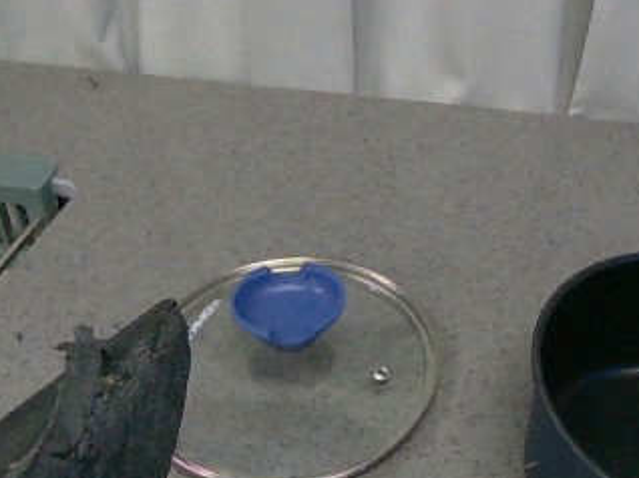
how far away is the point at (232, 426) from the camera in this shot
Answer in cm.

44.1 centimetres

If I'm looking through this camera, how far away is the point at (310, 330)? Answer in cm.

42.4 centimetres

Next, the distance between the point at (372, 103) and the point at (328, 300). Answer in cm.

32.7 centimetres

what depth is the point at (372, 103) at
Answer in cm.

72.8 centimetres

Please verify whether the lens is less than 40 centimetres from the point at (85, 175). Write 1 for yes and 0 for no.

0

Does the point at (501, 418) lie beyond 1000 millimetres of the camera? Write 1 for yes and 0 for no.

0

